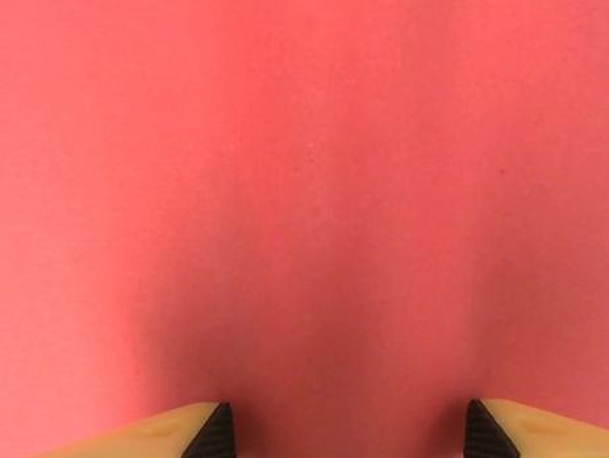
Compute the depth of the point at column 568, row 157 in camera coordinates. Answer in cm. Approx. 7.2 cm.
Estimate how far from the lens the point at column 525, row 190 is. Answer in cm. Approx. 7.5 cm.
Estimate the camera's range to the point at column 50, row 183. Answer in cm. Approx. 8.0 cm.
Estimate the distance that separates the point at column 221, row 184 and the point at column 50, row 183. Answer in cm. Approx. 2.6 cm.
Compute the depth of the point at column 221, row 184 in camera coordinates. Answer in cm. Approx. 7.8 cm.
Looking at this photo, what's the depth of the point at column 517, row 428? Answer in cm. Approx. 7.3 cm.
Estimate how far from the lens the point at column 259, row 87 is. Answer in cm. Approx. 7.3 cm.
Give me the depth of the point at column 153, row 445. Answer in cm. Approx. 7.4 cm.
